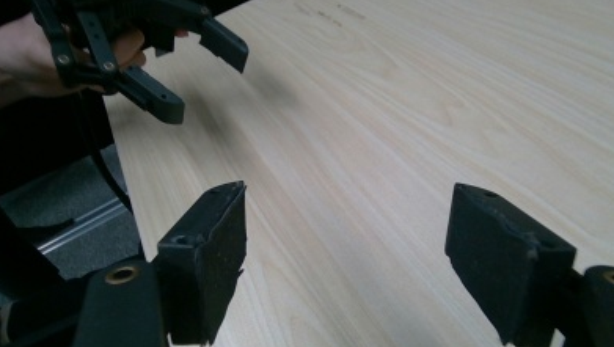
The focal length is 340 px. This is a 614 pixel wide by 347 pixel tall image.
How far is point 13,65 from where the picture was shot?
0.852 ft

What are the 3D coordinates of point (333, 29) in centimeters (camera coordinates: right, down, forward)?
(3.0, -15.8, 37.5)

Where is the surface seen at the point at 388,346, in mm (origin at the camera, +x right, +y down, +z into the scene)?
(42, 88, 171)

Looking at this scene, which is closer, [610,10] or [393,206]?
[393,206]

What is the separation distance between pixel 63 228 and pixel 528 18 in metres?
1.379

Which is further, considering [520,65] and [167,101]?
[520,65]

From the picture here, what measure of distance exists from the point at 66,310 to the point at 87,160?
1.269 metres

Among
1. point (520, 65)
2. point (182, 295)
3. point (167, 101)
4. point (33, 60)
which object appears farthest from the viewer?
point (520, 65)

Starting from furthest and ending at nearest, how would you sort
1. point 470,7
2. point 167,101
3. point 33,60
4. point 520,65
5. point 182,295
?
point 470,7 → point 520,65 → point 33,60 → point 167,101 → point 182,295

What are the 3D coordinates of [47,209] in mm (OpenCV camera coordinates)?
(-945, 132, 1253)

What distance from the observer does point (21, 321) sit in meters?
0.309

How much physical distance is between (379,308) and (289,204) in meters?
0.092

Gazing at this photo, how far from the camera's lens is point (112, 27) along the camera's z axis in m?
0.239

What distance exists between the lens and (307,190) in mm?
244

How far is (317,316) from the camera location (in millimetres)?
188

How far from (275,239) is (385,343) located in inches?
3.60

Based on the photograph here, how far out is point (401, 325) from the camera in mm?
175

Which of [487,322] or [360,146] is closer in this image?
[487,322]

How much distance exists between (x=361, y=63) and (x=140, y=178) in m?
0.224

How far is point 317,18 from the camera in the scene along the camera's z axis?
1.304 feet

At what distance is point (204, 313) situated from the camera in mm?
70

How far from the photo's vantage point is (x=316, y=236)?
0.219m
